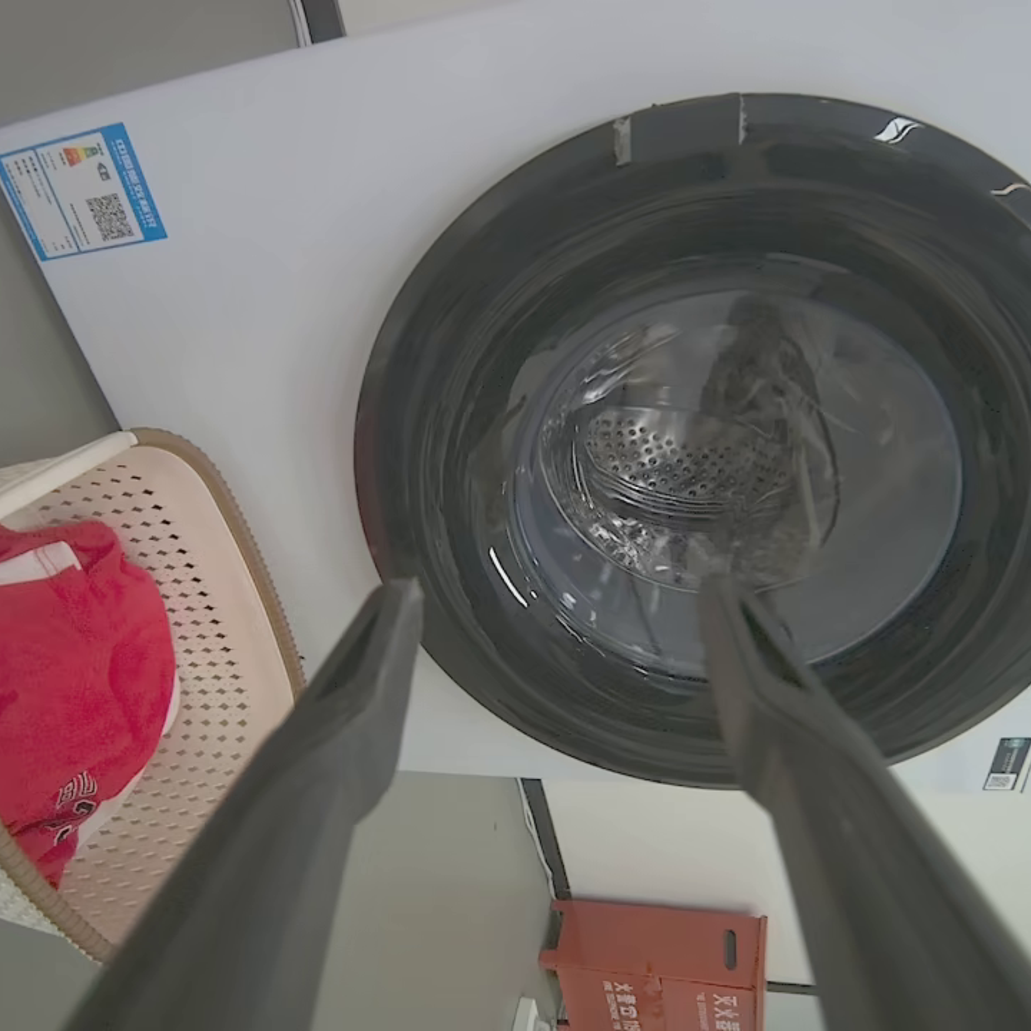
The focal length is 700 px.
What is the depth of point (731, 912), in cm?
136.1
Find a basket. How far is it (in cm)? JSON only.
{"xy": [142, 484], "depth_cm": 44.4}
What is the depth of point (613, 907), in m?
1.417
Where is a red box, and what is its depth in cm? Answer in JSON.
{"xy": [657, 964], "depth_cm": 128.7}
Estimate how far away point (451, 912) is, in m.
1.050
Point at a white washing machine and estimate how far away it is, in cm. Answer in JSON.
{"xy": [841, 255], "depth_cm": 37.8}
